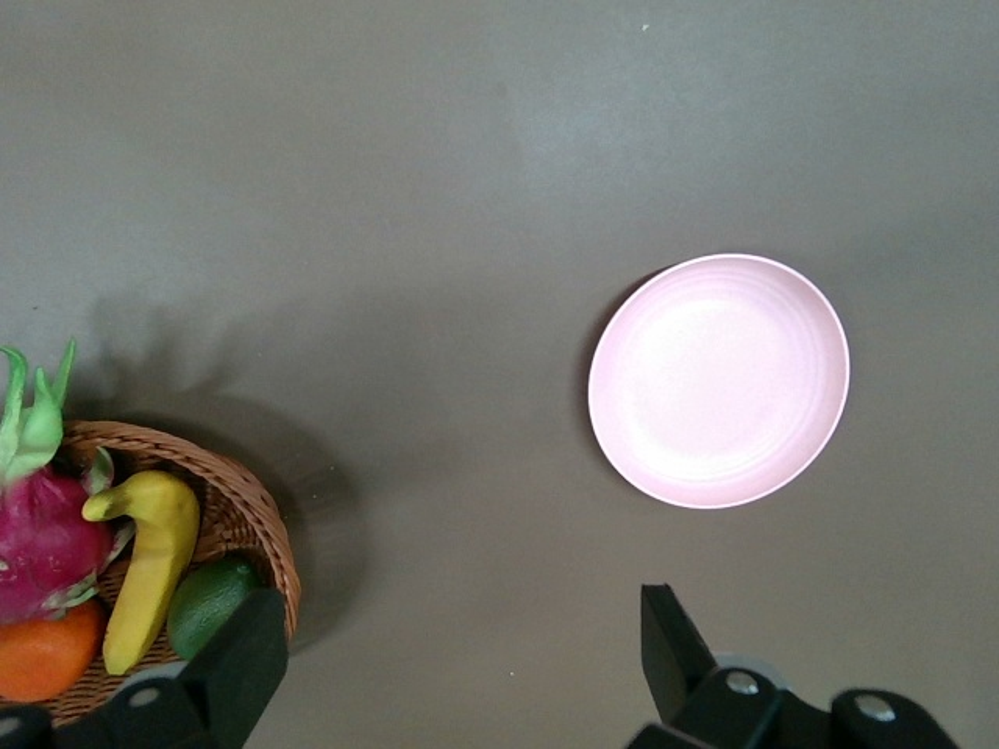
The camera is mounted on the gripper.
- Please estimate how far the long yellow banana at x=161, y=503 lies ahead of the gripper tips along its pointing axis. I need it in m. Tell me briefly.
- 0.239m more.
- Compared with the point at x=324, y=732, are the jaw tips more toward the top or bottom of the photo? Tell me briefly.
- The jaw tips are closer to the top edge than the point at x=324, y=732.
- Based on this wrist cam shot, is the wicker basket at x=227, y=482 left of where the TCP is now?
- yes
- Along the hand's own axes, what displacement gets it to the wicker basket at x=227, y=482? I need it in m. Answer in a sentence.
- The hand-frame displacement from the fingertips to the wicker basket at x=227, y=482 is 0.175m left, 0.041m down and 0.244m forward.
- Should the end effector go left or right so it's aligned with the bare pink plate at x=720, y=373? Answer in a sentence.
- I'm going with right.
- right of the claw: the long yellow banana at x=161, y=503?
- no
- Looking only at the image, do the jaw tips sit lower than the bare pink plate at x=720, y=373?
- Yes.
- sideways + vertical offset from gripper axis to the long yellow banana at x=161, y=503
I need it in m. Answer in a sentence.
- The in-plane displacement from the gripper axis to the long yellow banana at x=161, y=503 amounts to 0.218m left and 0.053m down.
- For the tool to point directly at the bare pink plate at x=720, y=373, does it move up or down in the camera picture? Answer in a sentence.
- Head up to aim at the bare pink plate at x=720, y=373.
